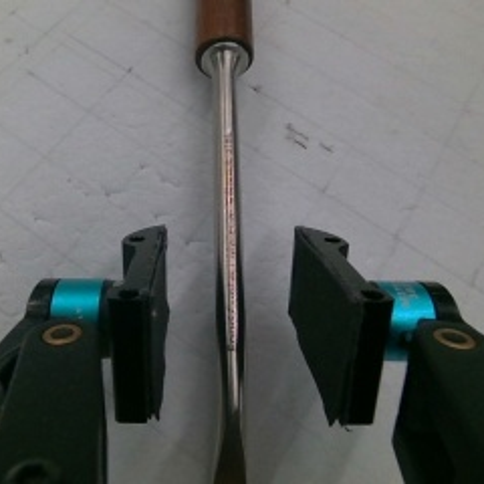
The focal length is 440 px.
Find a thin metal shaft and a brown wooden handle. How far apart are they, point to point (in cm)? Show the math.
Thin metal shaft: at (224, 59), depth ~ 11.3 cm
Brown wooden handle: at (232, 25), depth ~ 11.3 cm
Difference across the image ~ 0.9 cm
Depth difference = 11.3 - 11.3 = 0.0 cm
Distance = sqrt(difference across the image**2 + depth difference**2) = sqrt(0.9**2 + 0.0**2) = 0.9 cm
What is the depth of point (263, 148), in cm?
13.2
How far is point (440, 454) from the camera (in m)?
0.062
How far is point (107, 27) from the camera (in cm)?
14.4
